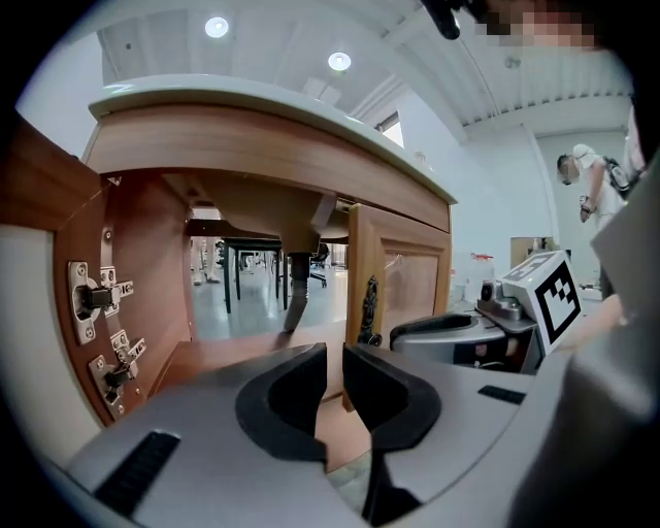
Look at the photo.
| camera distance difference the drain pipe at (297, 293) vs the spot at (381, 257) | 5.3 inches. |
